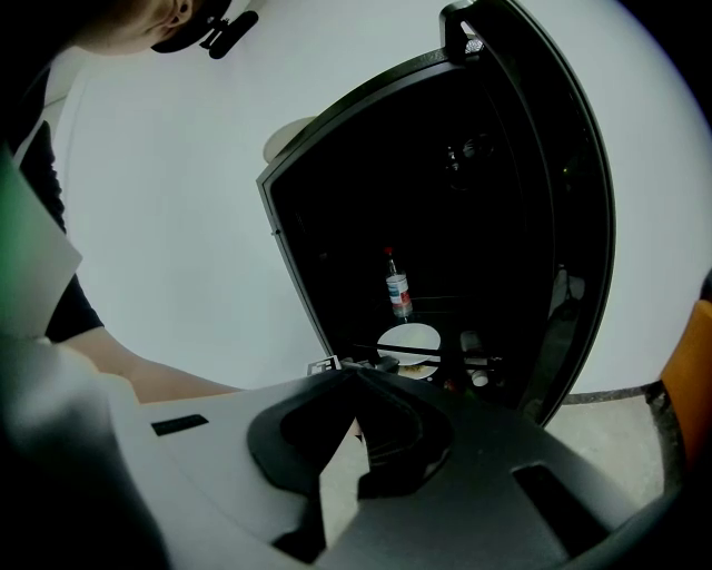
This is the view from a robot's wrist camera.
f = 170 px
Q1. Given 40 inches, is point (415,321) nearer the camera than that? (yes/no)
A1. Yes

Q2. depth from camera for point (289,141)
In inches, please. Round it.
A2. 7

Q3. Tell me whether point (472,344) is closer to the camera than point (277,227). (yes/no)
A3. No

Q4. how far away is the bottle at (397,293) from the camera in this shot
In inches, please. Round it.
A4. 19

